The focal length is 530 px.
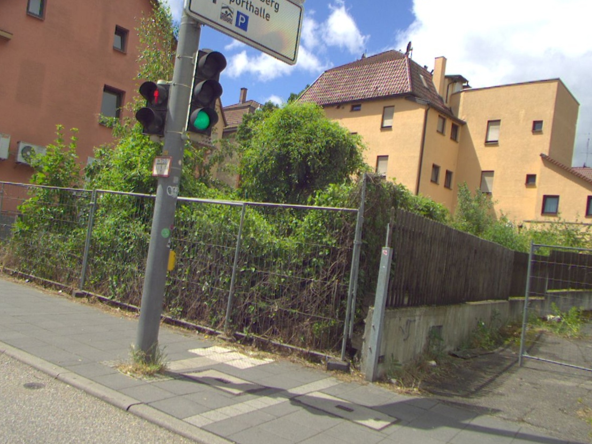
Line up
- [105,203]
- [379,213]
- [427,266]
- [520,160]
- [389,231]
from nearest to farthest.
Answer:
[389,231], [379,213], [427,266], [105,203], [520,160]

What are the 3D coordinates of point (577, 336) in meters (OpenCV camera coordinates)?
(6.70, 2.67, 13.51)

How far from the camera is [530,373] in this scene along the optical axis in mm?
8625

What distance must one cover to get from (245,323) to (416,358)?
8.00 ft

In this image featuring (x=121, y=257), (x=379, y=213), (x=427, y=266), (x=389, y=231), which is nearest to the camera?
(x=389, y=231)

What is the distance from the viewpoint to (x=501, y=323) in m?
12.9

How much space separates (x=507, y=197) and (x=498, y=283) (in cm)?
2426

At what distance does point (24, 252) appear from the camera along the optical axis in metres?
10.5

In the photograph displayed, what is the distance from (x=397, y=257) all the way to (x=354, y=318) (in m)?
0.89

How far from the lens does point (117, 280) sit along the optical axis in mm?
8888

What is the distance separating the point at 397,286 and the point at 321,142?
18.9 ft

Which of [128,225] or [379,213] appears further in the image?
[128,225]

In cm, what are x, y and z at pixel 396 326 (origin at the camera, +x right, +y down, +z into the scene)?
(123, 125, 671)

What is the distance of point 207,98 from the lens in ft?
17.3

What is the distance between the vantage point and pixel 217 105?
5286mm

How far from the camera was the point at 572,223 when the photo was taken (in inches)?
1127

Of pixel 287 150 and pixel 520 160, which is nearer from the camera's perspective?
pixel 287 150

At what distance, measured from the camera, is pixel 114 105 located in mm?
20077

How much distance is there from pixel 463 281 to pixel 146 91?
6356 mm

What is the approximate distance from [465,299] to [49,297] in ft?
24.0

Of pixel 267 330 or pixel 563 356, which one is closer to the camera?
pixel 267 330

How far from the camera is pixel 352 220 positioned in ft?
22.3

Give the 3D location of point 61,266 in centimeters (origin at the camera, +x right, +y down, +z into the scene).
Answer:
(-453, 82, 976)
